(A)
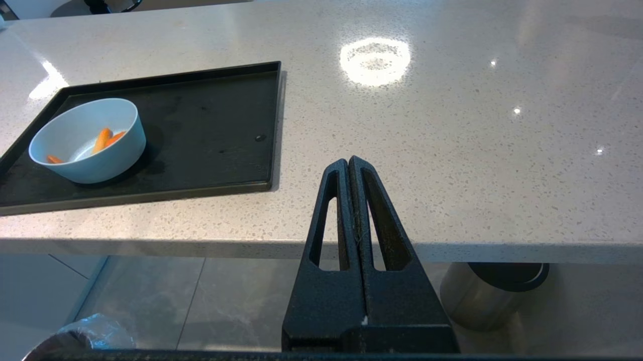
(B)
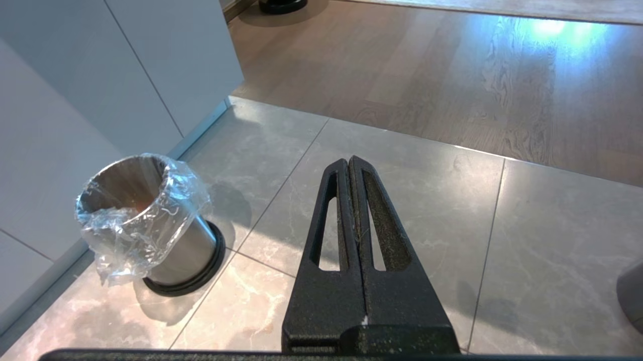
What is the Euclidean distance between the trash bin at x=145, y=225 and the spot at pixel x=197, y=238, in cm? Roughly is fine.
About 16cm.
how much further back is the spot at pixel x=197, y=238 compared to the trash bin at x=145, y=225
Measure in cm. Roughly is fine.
Close to 15cm.
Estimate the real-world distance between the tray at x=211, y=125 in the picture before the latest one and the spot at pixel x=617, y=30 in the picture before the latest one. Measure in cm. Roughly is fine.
The distance is about 60cm.
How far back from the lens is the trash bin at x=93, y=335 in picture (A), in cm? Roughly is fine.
77cm, roughly.
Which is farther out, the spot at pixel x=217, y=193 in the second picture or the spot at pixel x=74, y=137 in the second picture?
The spot at pixel x=217, y=193 in the second picture is more distant.
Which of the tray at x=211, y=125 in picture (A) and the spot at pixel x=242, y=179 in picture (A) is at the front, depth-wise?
That would be the spot at pixel x=242, y=179 in picture (A).
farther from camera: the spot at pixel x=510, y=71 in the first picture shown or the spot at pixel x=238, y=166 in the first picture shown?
My answer is the spot at pixel x=510, y=71 in the first picture shown.
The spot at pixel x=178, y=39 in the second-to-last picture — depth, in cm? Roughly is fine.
About 59cm from the camera.
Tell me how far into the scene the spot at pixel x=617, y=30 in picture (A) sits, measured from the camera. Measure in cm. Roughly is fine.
47cm.
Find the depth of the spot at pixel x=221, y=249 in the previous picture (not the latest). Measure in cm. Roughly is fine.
It's roughly 31cm from the lens.
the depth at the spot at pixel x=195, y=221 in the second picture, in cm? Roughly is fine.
72cm, roughly.
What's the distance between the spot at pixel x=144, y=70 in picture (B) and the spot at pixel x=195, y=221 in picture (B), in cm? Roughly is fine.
The distance is about 42cm.
